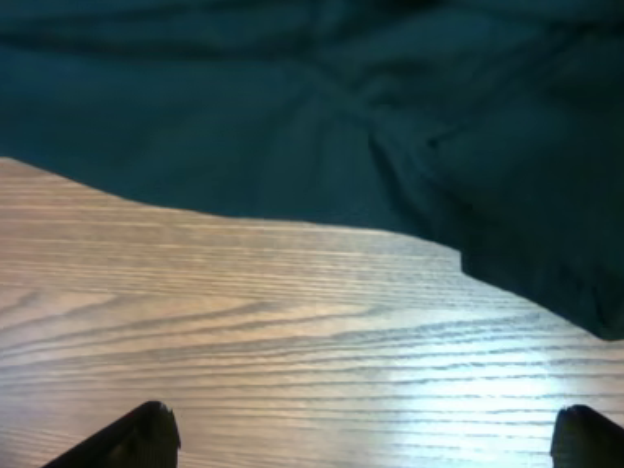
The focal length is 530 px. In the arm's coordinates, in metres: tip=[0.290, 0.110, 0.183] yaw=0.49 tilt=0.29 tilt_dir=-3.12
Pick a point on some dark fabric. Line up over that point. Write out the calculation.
Dark fabric: pixel (450, 95)
Where the gripper would land: (460, 202)
Offset right in the picture ≈ -0.008 m
Offset up in the picture ≈ 0.053 m
Picture right, in the arm's axes = (cos(yaw), sin(yaw)) = (cos(0.49), sin(0.49)) = (0.882, 0.471)
Picture up, in the arm's axes = (-sin(yaw), cos(yaw)) = (-0.471, 0.882)
Move = offset right × picture right + offset up × picture up = -0.008 × (0.882, 0.471) + 0.053 × (-0.471, 0.882) = (-0.032, 0.043) m
Target = tip + move = (0.290, 0.110) + (-0.032, 0.043) = (0.258, 0.153) m
Distance to move = √((-0.032)² + 0.043²) = 0.054 m
Lined up already (within 0.02 m)? 0.054 ≥ 0.02, so no
